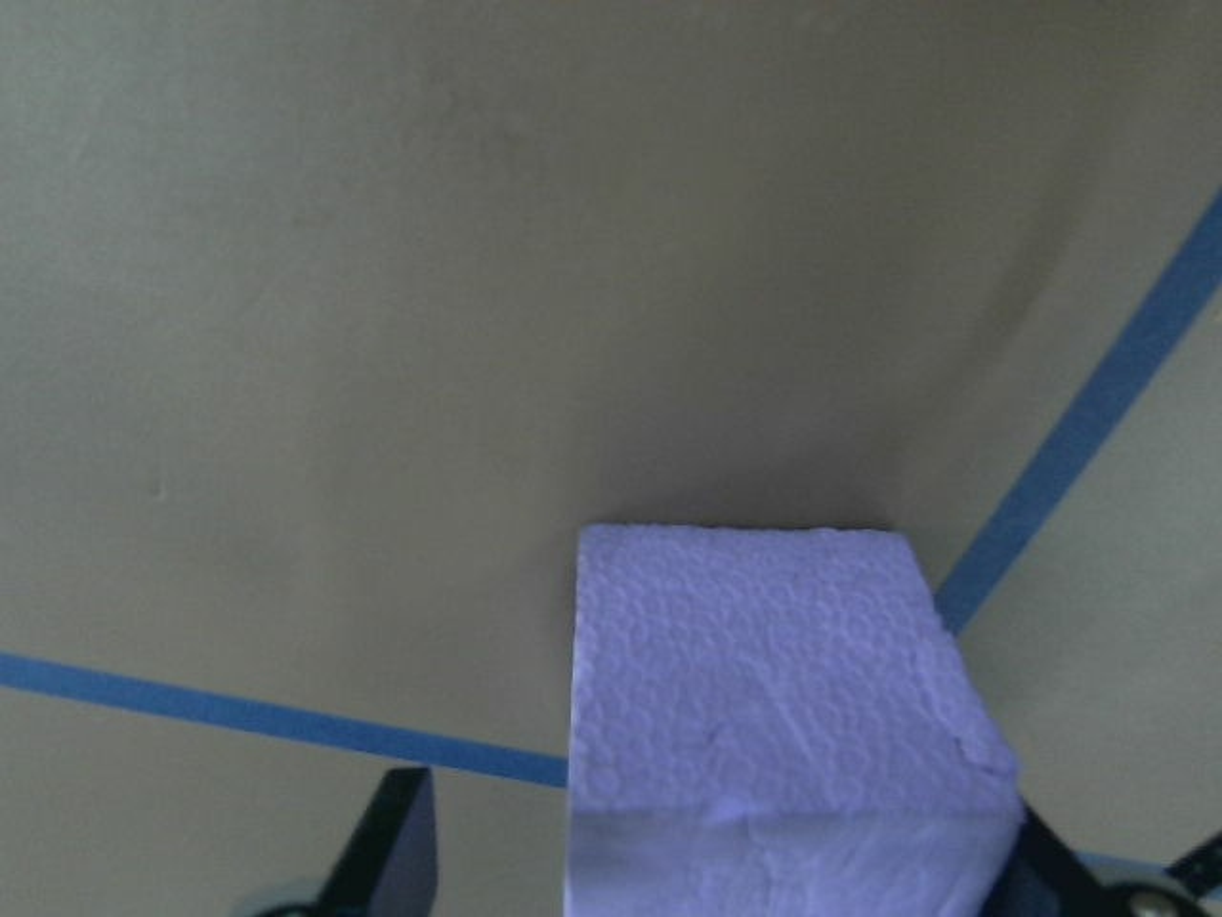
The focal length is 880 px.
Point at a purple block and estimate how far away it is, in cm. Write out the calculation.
Pixel: (766, 744)
Opposite edges: (571, 721), (991, 721)
Size in the image = 991 - 571 = 420 px
True size ~ 5.9 cm
Distance from the camera = focal length * true size / size in the image = 880 * 5.9 / 420 = 12.4 cm
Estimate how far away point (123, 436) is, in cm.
14.8
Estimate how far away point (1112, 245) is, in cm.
13.2
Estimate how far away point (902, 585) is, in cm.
14.8
